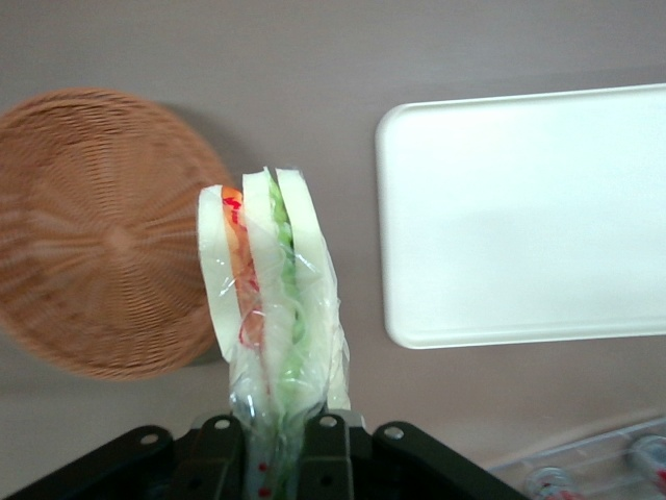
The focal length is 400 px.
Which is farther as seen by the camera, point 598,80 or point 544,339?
point 544,339

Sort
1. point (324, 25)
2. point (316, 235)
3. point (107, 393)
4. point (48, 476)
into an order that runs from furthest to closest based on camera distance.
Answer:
1. point (107, 393)
2. point (324, 25)
3. point (316, 235)
4. point (48, 476)

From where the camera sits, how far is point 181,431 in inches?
19.71

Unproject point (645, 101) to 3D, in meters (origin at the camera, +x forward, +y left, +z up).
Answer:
(0.402, -0.310, 0.154)

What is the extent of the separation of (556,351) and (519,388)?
6.0cm

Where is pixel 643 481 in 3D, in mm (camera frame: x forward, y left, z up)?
(495, -377, -277)

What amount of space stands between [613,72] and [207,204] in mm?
429

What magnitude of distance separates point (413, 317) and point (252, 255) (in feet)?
1.096

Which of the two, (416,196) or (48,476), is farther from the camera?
(416,196)

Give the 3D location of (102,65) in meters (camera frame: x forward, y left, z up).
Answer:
(0.410, 0.238, 0.194)

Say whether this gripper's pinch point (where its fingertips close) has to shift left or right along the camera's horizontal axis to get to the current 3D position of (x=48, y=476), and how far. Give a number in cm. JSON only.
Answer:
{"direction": "left", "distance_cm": 5.4}

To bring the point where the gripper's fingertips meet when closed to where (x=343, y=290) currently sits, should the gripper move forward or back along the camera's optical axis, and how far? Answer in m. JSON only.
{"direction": "forward", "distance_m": 0.292}

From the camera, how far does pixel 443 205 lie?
1.407ft

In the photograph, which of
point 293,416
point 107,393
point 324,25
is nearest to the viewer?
point 293,416

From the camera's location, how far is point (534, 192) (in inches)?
16.69

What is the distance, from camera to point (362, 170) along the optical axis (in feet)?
1.399

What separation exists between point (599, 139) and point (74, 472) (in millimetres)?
489

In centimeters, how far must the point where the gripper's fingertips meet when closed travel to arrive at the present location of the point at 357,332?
30.8

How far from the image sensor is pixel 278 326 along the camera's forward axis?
13.6cm

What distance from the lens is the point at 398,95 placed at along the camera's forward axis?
16.10 inches

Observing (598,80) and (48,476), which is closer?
(48,476)

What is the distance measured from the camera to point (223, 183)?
14.93 inches

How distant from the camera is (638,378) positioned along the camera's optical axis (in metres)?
0.467

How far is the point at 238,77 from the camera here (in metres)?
0.410

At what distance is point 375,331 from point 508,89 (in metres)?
0.293

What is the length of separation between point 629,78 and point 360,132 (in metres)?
0.270

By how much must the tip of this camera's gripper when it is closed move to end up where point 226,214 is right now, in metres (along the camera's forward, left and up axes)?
(0.005, 0.034, 0.070)
